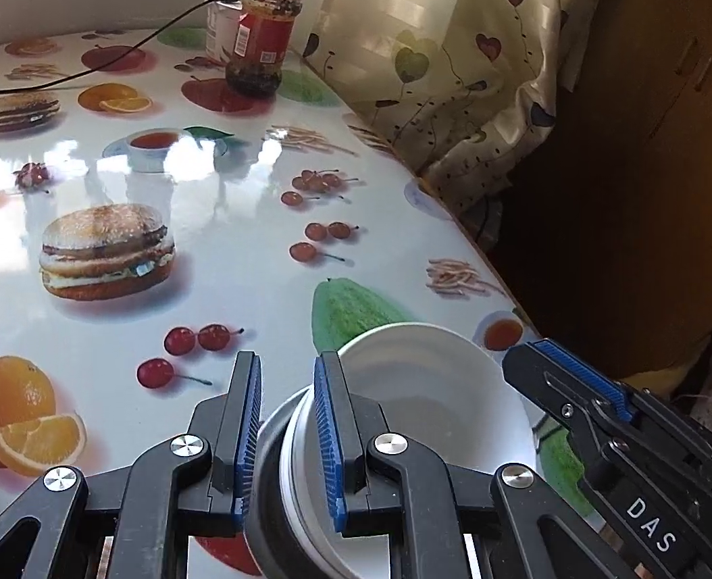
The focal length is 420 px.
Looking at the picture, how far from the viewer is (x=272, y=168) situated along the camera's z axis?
13.70 inches

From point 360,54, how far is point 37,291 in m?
0.517

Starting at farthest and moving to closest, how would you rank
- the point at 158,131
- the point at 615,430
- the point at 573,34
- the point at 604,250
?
1. the point at 604,250
2. the point at 573,34
3. the point at 158,131
4. the point at 615,430

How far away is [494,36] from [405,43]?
19.6 centimetres

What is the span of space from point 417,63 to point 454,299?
1.181 ft

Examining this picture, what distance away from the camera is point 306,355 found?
0.826 feet

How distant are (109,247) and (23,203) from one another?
0.086 metres

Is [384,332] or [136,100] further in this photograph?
[136,100]

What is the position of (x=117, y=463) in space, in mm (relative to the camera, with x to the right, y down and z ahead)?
(-114, 90, 169)

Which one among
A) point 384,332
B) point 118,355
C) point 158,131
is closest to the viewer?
point 384,332

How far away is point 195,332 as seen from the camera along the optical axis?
0.231 meters

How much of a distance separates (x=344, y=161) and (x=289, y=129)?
6.8 cm

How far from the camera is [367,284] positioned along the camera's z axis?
1.003 feet

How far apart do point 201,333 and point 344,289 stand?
107mm

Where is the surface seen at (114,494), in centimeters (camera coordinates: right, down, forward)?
(-4.4, 4.0, 6.2)

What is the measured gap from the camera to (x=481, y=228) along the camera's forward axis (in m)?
0.769

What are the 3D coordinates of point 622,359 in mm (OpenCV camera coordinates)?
(659, 177, 855)

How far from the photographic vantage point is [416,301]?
12.38 inches

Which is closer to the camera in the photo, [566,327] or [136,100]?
[136,100]

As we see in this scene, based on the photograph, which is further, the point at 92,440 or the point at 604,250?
the point at 604,250

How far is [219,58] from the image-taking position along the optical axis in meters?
0.437

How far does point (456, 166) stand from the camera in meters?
0.595

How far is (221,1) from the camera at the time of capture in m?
0.381
